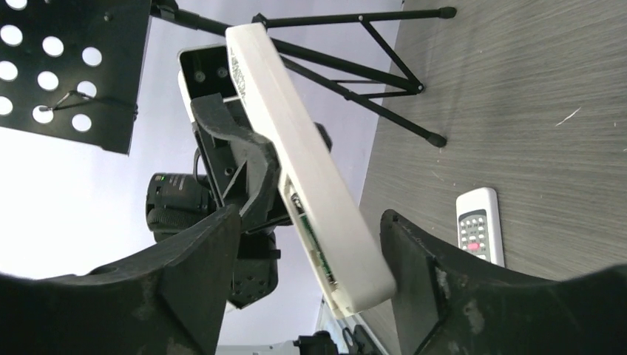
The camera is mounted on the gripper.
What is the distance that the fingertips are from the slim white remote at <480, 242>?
0.287 m.
